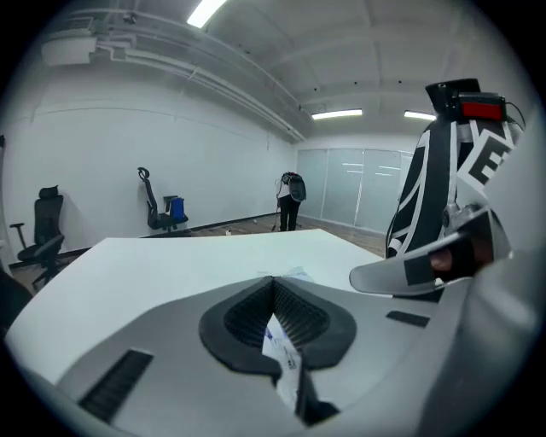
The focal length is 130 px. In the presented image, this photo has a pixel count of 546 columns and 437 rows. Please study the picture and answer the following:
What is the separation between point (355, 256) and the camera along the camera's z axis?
35.6cm

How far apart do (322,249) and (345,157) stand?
405.8 centimetres

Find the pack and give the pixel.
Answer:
[282, 351]

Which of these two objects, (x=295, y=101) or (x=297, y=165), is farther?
(x=297, y=165)

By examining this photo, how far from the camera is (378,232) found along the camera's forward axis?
303.2 cm

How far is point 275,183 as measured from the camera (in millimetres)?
3875

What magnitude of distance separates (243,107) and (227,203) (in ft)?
7.62

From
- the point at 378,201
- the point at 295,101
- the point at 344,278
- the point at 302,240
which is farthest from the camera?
the point at 378,201

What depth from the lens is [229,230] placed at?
2462mm

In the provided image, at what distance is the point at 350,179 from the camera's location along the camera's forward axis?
11.067ft

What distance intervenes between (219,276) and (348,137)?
4575mm

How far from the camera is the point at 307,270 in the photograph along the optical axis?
293mm

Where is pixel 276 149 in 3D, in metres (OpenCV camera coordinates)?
(0.146, -2.041, 3.656)

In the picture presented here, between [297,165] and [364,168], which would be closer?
[364,168]

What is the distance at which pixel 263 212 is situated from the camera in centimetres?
370.7

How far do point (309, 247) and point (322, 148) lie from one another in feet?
14.13

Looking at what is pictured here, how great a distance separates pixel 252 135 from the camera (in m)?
2.86

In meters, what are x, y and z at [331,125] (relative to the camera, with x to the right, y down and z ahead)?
(1.914, -2.958, 3.411)
